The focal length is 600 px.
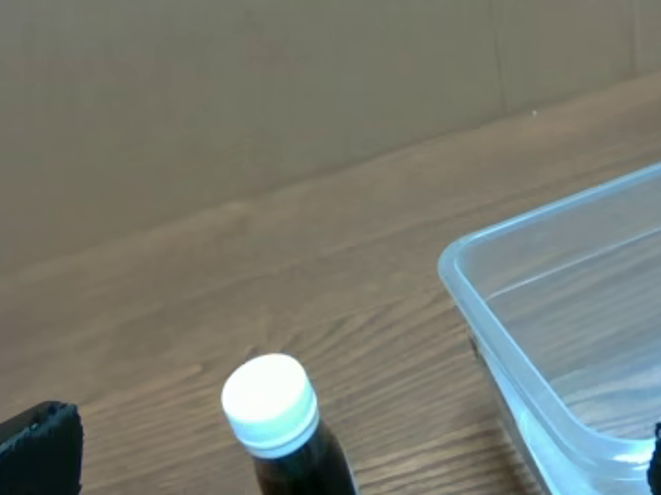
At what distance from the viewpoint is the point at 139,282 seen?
533 millimetres

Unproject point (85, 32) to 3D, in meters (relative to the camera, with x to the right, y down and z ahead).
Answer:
(-0.215, -0.190, 0.532)

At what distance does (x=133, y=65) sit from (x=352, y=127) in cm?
21.3

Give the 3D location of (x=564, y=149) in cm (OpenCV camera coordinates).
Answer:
(20.9, -8.7, 51.9)

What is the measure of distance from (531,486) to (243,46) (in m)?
0.445

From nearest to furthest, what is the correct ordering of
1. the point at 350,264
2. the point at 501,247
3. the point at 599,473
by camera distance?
the point at 599,473
the point at 501,247
the point at 350,264

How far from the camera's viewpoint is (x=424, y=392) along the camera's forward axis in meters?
0.328

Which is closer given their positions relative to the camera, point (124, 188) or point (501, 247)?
point (501, 247)

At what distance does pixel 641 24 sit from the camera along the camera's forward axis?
0.585 meters

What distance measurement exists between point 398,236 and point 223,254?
15.9cm

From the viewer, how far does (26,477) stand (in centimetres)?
8.5

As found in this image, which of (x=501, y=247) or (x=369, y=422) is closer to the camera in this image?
(x=501, y=247)

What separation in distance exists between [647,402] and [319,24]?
1.390 feet

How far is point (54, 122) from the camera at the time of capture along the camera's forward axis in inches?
22.26

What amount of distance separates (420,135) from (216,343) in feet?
1.034

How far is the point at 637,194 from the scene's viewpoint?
0.943 ft

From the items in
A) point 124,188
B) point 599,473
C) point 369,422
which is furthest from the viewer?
point 124,188

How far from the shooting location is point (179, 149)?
0.591 metres

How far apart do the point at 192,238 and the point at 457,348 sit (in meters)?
0.317

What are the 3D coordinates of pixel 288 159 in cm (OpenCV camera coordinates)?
(-4.2, -9.0, 60.9)

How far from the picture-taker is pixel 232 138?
59.2cm

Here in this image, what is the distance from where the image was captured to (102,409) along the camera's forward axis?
0.397 metres

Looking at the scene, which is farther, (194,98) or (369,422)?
(194,98)
